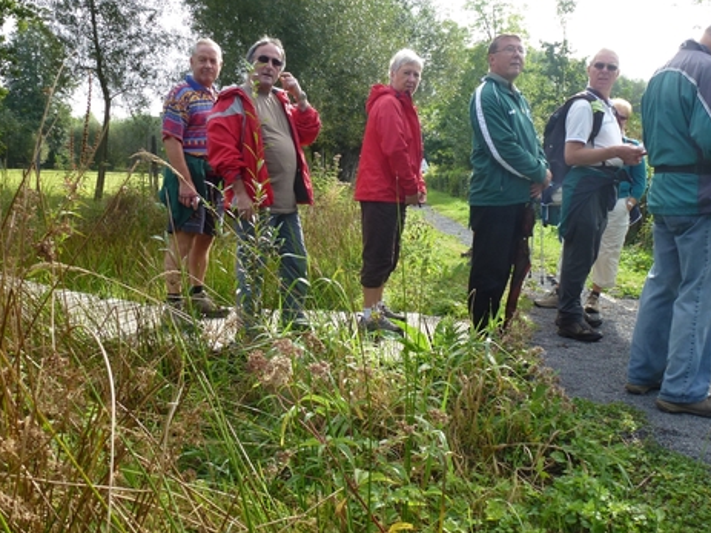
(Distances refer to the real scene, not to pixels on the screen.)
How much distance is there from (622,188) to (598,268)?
85 centimetres

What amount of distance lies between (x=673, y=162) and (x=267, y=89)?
2405mm

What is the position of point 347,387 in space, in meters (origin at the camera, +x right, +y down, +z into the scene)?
(-0.03, 0.48, 2.48)

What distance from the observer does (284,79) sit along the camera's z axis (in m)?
4.13

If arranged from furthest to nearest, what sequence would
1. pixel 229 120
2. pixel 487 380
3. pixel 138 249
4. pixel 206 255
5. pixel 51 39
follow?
pixel 138 249, pixel 206 255, pixel 229 120, pixel 487 380, pixel 51 39

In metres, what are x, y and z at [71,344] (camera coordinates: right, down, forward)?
(-1.06, 0.29, 2.33)

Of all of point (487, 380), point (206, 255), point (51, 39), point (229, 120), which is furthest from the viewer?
point (206, 255)

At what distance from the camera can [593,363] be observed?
4.53 metres

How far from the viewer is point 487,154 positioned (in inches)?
168

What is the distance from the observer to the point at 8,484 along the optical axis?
4.23 ft

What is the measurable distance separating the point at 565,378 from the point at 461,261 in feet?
15.4

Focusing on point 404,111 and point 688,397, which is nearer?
point 688,397

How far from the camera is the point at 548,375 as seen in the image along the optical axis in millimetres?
2983

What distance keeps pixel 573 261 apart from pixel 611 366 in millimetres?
890

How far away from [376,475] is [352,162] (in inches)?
1066

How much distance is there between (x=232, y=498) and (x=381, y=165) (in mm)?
3099

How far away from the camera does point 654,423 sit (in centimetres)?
342

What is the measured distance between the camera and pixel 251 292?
2.58 m

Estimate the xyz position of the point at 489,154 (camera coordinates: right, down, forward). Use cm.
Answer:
(89, -74, 425)

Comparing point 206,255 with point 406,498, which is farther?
point 206,255

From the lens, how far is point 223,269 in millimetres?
4813

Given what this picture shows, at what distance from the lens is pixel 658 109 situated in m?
3.68

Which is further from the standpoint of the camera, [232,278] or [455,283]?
[455,283]
